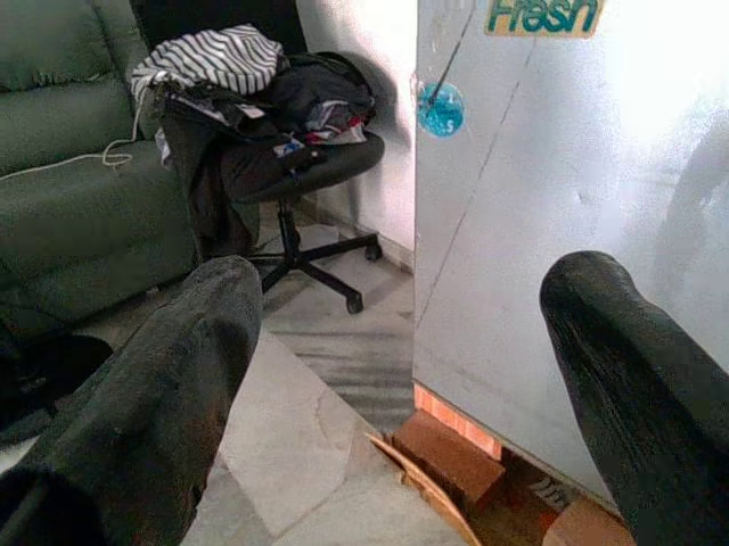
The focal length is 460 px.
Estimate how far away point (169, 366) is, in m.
0.068
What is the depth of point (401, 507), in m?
0.839
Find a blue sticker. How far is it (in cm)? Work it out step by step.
Position in the image: (441, 110)
Edges: (441, 85), (441, 135)
Span in the image = 135 - 85 = 50 px
Actual span ≈ 5.7 cm
Distance = focal length × actual span / span in the image = 460 × 5.7 / 50 = 52.4 cm
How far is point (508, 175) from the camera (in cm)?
51.4
